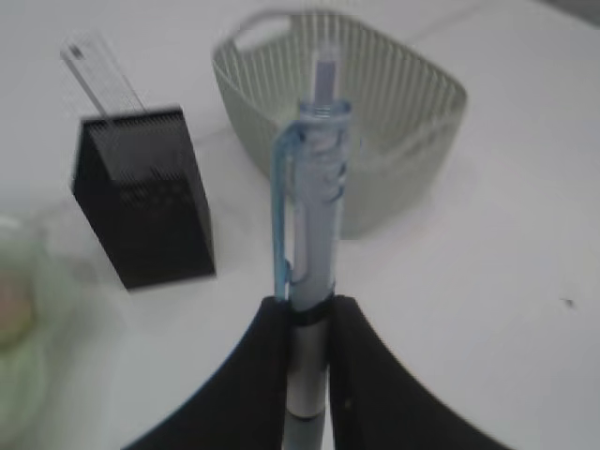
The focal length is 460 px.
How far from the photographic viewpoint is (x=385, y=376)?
0.266 ft

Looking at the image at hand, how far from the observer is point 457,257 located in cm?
38.0

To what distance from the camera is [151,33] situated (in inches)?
24.24

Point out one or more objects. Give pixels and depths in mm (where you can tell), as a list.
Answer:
- plate [17,328]: 325 mm
- pale green basket [375,123]: 482 mm
- clear ruler [101,77]
- black mesh pen holder [145,192]
- light blue pen [318,187]: 100 mm

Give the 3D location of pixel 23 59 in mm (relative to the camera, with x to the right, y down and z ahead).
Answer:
(-343, -187, 577)

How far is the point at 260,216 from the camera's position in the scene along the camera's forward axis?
1.355 ft

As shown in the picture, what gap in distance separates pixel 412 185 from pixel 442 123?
0.057 metres

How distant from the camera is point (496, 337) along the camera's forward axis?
335mm

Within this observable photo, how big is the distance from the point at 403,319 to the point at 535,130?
0.895 ft

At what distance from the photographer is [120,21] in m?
0.637

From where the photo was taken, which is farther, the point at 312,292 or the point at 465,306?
the point at 465,306

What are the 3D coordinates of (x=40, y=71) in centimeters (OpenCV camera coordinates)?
(-31.2, -16.6, 56.1)

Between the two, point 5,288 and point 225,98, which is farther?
point 225,98

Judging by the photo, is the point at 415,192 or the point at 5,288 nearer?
the point at 5,288

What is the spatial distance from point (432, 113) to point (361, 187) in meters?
0.130

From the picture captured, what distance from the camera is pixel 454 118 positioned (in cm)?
35.4

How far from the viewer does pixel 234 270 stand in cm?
37.6

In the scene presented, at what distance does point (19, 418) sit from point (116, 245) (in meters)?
0.126
